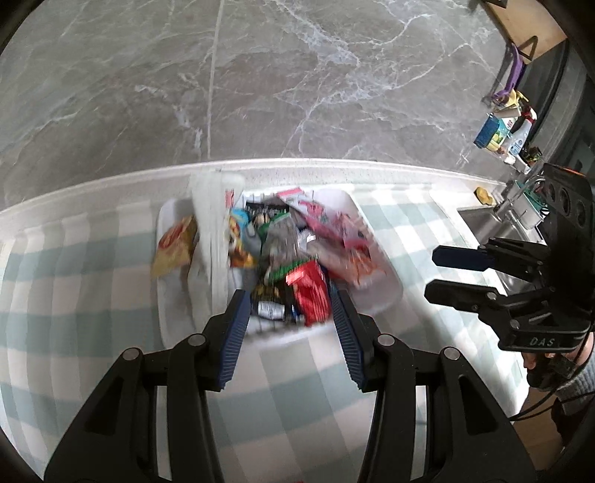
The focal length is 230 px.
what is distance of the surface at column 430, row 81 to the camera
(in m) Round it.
0.25 meters
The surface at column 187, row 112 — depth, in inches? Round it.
8 inches
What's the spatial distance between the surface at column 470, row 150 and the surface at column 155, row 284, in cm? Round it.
73 centimeters
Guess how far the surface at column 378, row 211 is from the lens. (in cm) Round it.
39 centimeters
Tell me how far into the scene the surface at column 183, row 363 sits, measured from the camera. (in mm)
63 millimeters
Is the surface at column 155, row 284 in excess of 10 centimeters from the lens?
yes
